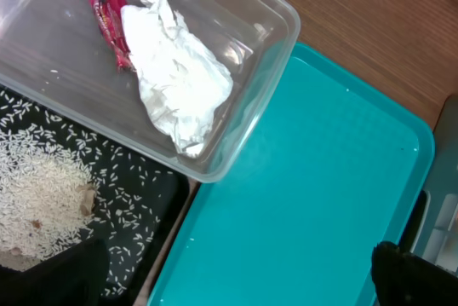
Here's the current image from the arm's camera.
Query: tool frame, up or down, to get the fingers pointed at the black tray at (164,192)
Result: Down
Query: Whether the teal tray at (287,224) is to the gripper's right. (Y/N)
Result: Y
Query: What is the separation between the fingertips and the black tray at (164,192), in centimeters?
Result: Roughly 25.8 centimeters
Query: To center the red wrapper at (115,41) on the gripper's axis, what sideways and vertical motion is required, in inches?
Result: Left 5.1 inches and up 2.1 inches
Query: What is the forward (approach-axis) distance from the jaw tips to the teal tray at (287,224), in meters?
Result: Roughly 0.226 meters
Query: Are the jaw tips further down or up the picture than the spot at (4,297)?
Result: Up
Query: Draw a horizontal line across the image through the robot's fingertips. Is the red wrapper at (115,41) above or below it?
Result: Above
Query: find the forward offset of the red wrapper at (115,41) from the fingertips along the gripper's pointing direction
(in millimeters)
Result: Roughly 229 millimeters
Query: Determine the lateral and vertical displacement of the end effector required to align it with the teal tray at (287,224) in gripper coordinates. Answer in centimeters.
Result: Right 6.2 centimeters and down 18.0 centimeters
